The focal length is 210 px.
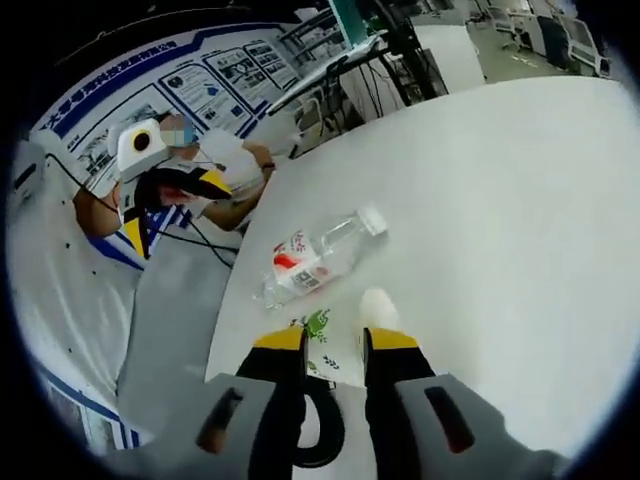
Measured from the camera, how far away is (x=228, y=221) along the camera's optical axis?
88.3cm

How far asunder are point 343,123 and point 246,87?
5.051 feet

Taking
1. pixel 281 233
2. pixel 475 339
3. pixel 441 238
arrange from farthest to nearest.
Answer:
pixel 281 233, pixel 441 238, pixel 475 339

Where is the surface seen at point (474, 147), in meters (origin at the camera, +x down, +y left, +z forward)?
(-0.107, -0.181, 0.205)

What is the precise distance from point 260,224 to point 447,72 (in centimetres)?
179.8

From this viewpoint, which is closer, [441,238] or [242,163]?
[441,238]

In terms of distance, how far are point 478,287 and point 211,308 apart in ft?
1.335

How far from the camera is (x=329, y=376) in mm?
117

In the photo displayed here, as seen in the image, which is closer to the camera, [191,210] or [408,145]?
[408,145]

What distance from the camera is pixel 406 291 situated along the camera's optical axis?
170 millimetres

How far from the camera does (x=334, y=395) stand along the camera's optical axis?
0.145m

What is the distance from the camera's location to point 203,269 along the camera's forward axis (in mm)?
347

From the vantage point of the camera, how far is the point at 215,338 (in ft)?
0.926

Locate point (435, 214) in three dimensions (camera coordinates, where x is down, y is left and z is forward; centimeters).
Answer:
(-1.8, -10.5, 19.4)

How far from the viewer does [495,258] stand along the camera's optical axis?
0.443 ft

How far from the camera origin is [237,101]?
6.560 feet

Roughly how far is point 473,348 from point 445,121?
30.9 centimetres

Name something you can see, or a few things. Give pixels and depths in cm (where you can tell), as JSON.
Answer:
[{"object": "cable", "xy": [325, 446]}, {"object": "poster wall", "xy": [200, 86], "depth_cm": 153.6}, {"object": "bottle", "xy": [316, 255], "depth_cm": 18.8}, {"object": "person", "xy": [219, 160], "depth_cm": 88.0}, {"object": "cup", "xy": [319, 329], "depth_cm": 12.6}]
